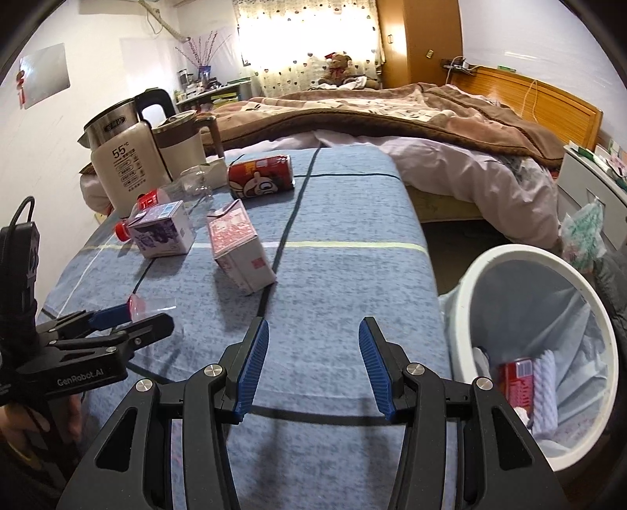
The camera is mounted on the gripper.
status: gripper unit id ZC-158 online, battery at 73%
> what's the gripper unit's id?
the gripper unit's id is ZC-158.
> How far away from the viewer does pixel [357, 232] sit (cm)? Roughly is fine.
24 centimetres
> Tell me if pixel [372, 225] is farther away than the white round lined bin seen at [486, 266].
Yes
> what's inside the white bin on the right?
a red can-like item and a pale striped thing are in the bin, on top of the liner.
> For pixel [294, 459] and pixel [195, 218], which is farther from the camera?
Pixel [195, 218]
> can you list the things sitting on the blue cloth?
there are two kettle-like jugs, a dark red can, two small cartons and some clear plastic bottles.
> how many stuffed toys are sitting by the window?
just one
